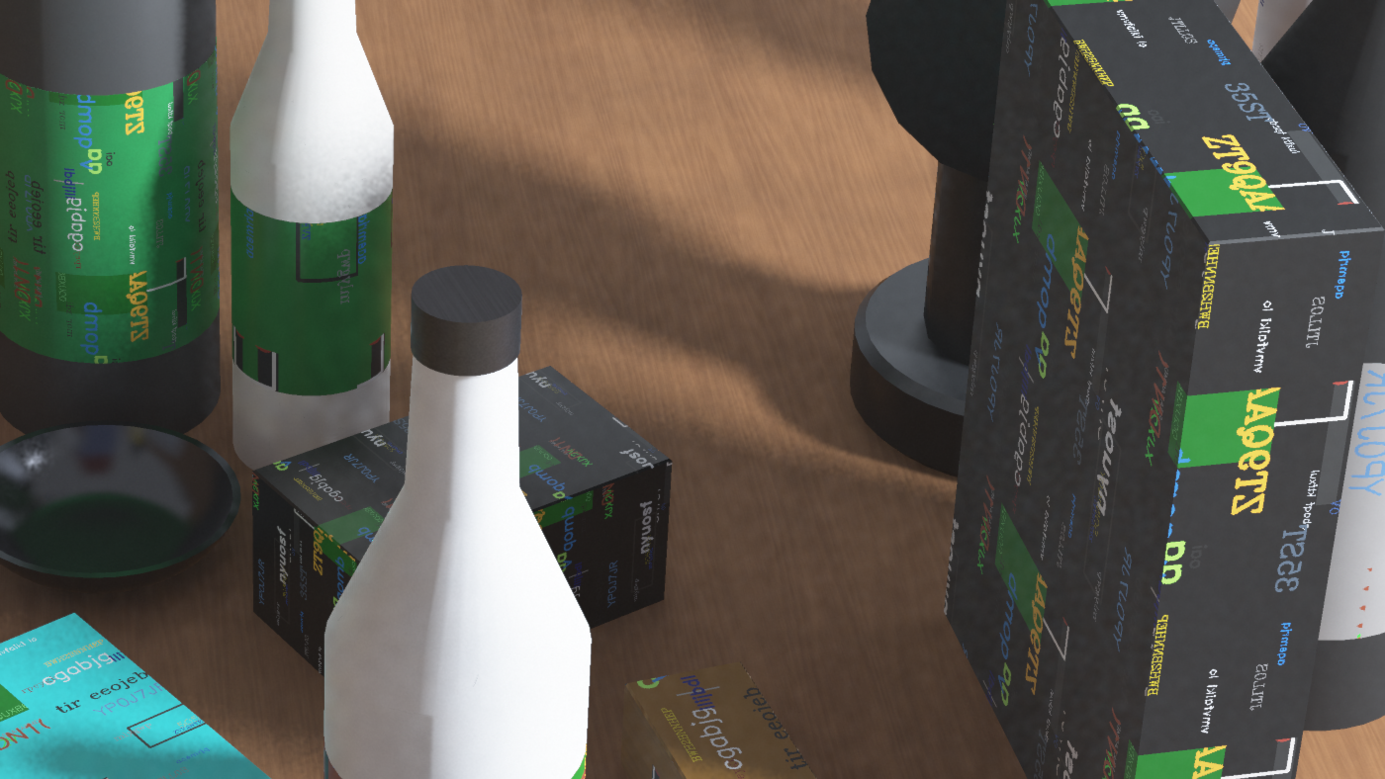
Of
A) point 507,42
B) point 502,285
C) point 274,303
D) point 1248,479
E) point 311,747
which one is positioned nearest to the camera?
point 502,285

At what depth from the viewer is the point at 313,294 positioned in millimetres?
1536

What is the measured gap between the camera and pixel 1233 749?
52.79 inches

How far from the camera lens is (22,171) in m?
1.53

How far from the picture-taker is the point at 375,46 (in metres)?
1.88

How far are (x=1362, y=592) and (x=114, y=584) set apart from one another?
0.44 meters

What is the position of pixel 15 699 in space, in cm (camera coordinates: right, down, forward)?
(-22.9, 10.5, 141.1)

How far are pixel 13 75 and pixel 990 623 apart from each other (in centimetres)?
40.6

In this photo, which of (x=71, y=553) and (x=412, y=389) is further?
(x=71, y=553)

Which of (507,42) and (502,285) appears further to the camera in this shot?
(507,42)

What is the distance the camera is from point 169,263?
5.120 feet

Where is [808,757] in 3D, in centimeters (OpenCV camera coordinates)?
(4.1, 12.9, 145.5)

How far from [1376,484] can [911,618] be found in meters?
0.19

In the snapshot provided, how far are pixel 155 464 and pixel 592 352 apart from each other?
0.20m

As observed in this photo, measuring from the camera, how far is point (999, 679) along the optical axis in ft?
4.83

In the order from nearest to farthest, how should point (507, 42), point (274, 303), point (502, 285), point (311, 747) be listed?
1. point (502, 285)
2. point (311, 747)
3. point (274, 303)
4. point (507, 42)

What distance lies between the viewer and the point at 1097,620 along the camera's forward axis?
4.461ft

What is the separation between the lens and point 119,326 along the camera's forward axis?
5.133 feet

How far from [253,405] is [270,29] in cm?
15.3

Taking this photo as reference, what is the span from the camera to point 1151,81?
4.307 ft

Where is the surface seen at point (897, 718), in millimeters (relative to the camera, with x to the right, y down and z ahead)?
(73, 117, 1477)

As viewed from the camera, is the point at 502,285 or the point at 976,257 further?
the point at 976,257

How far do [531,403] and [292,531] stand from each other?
109 millimetres
